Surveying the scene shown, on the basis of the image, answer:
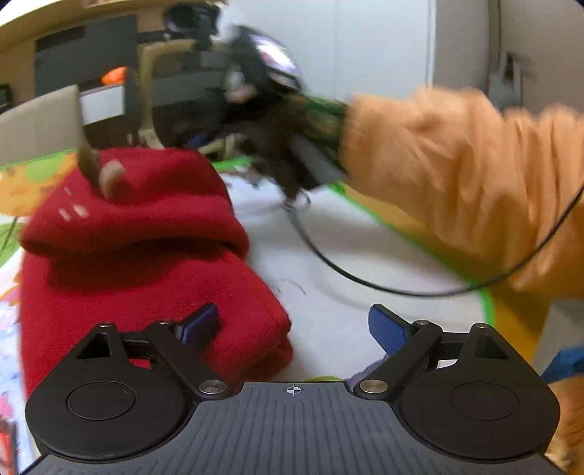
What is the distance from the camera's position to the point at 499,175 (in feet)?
0.534

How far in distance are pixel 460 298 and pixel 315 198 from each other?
0.813 ft

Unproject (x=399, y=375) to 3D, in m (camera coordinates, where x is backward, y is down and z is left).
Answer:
(-0.065, 0.036, -0.029)

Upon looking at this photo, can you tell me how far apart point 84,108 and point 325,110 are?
1344mm

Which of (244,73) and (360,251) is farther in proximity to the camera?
(360,251)

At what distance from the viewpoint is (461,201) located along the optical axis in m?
0.190

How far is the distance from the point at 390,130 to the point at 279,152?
3.90 inches

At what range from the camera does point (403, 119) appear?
0.642 feet

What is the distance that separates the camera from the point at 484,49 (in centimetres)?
62.6

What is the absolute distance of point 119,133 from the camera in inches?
43.29

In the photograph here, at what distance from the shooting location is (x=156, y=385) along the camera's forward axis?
2.25 inches

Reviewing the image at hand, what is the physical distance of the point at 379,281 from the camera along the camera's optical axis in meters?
0.254

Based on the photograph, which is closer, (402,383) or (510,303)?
(402,383)

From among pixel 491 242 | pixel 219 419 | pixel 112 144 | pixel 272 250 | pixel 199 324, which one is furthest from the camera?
pixel 112 144

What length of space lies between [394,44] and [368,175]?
2.297 ft

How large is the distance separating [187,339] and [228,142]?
1162 mm

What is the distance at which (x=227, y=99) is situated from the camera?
21.1cm

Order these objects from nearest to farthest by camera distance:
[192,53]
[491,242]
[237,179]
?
1. [491,242]
2. [237,179]
3. [192,53]

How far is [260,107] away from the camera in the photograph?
0.697ft

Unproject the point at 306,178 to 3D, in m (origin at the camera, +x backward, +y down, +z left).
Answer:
(-0.244, -0.058, -0.012)

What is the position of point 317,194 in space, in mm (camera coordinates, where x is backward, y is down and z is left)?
(-412, -72, -37)

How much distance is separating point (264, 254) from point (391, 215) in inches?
7.71

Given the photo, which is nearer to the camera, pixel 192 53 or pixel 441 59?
pixel 441 59
